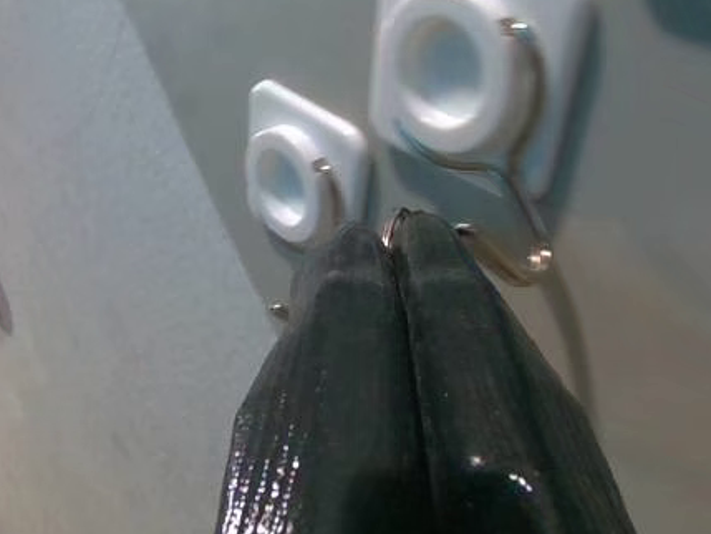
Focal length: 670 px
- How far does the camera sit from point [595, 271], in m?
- 0.110m
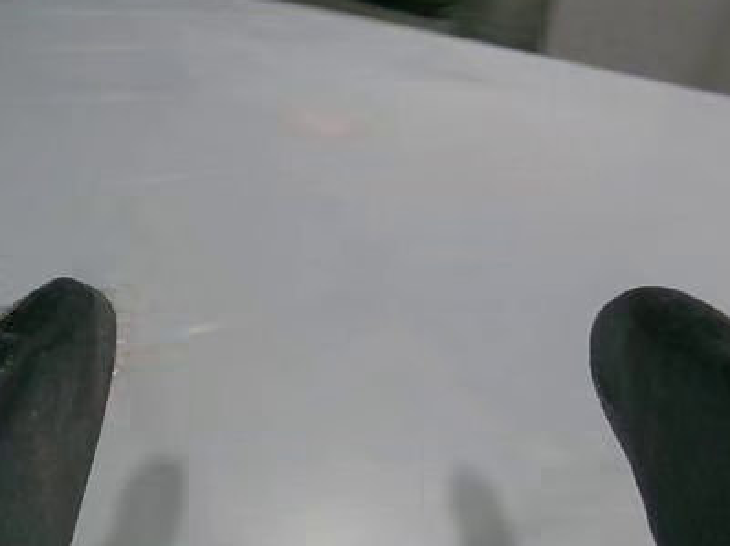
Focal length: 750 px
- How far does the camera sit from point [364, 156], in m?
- 0.432m
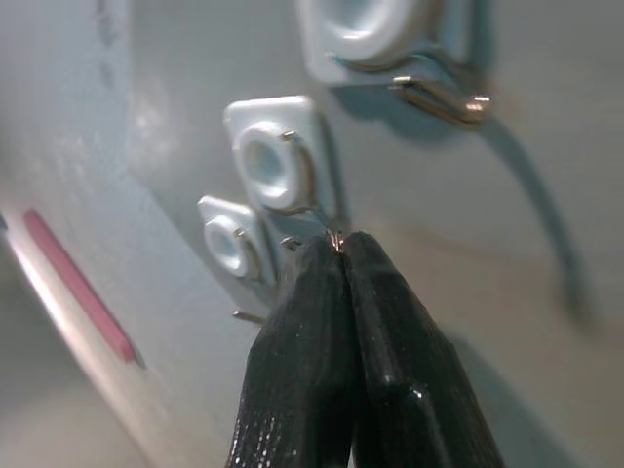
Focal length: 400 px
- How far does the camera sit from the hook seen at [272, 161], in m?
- 0.129m
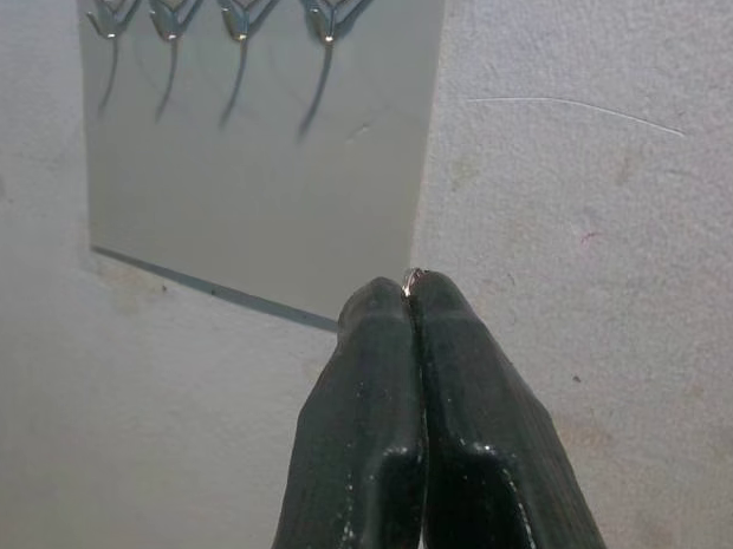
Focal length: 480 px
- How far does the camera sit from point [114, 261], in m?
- 0.395m
